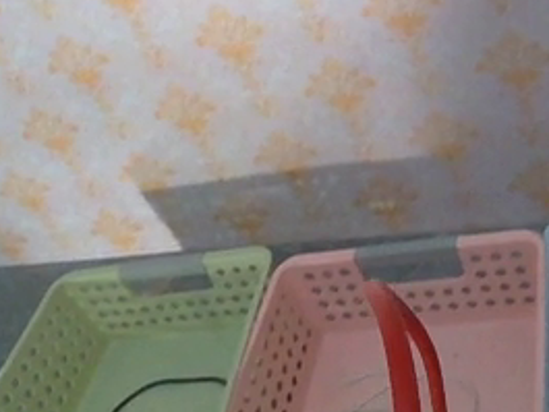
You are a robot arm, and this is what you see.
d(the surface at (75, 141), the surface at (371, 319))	12.7 in.
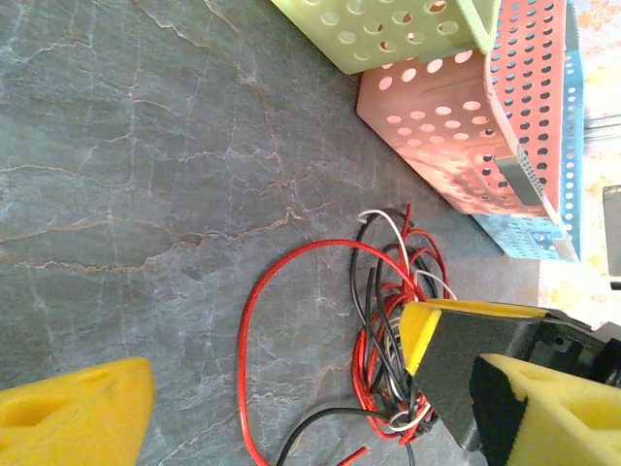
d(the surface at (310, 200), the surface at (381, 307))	3.2 in.
